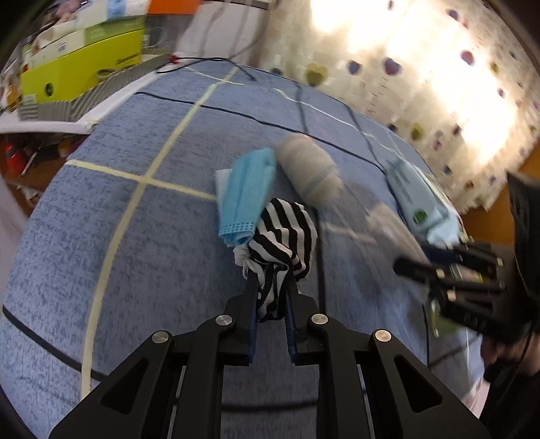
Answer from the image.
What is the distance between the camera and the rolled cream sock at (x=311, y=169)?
The rolled cream sock at (x=311, y=169) sits about 18.6 cm away.
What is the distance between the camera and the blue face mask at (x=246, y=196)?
The blue face mask at (x=246, y=196) sits about 13.6 cm away.
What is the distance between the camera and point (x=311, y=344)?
Point (x=311, y=344) sits about 6.6 cm away.
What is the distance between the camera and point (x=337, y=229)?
Point (x=337, y=229) sits about 20.4 cm away.
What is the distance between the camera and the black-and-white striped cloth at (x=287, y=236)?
The black-and-white striped cloth at (x=287, y=236) sits about 11.4 cm away.
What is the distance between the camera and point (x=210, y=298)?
Point (x=210, y=298) sits about 12.9 cm away.
